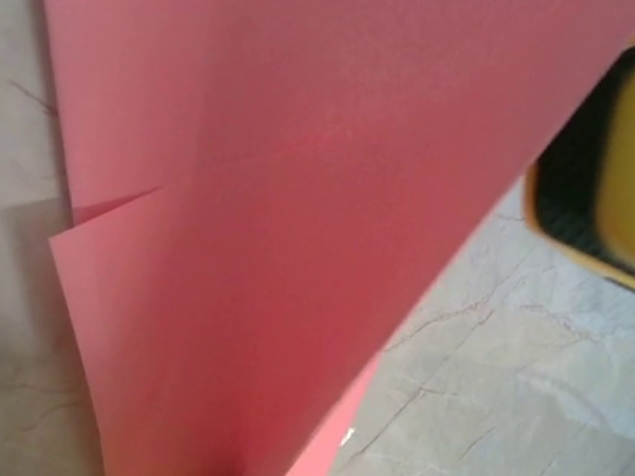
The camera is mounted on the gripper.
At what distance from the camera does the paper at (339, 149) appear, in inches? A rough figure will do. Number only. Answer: 3
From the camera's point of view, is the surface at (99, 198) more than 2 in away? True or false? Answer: true
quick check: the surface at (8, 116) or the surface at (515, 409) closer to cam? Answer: surface at (8, 116)
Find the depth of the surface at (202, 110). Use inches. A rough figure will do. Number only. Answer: 3
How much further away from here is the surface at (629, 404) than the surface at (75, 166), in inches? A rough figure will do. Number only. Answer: 9
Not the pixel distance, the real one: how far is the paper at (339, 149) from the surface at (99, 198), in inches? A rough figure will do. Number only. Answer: 1
